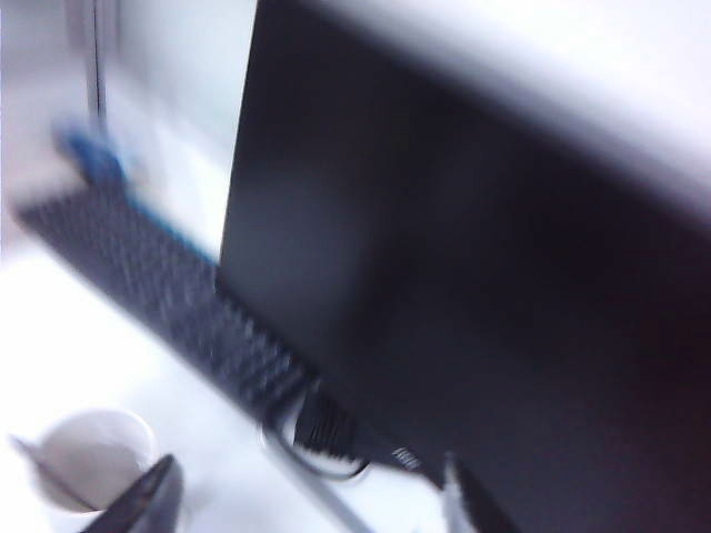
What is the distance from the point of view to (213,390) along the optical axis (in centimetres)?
58.1

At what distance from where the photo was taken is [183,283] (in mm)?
647

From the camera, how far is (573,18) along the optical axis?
0.38 meters

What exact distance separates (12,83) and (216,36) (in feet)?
1.11

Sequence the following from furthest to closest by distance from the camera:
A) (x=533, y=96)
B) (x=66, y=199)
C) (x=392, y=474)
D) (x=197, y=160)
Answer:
(x=197, y=160)
(x=66, y=199)
(x=392, y=474)
(x=533, y=96)

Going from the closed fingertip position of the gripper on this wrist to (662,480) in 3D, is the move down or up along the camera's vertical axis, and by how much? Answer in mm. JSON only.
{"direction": "down", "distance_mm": 103}

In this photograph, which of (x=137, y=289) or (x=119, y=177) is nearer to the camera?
(x=137, y=289)

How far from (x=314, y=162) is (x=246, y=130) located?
0.08 m

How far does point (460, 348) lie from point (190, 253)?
0.44 metres

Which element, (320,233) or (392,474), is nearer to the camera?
(320,233)

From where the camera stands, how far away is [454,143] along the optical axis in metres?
0.32

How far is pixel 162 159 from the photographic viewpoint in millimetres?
848

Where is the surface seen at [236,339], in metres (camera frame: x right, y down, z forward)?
(-0.151, 0.090, 0.608)

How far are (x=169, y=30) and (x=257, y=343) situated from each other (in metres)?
0.46

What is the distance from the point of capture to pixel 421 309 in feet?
1.30

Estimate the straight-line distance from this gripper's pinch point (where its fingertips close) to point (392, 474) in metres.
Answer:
0.52

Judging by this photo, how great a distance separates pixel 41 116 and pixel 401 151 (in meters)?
0.73

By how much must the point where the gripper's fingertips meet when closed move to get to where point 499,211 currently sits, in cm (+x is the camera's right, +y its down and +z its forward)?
(9.7, -7.1, 22.6)

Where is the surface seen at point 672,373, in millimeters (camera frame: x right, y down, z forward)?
(183, 64, 299)

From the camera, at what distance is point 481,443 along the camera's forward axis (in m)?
0.41

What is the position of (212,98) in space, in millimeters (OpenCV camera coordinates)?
(-212, -237, 720)

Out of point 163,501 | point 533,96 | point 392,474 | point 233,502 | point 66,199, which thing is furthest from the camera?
point 66,199

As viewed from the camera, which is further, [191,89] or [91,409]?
[191,89]

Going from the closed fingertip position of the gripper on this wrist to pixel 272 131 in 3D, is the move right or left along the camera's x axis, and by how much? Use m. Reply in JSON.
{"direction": "left", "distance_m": 0.064}

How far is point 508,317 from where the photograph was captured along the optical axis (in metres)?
0.35

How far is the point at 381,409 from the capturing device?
47.8cm

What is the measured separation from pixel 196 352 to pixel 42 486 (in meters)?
0.23
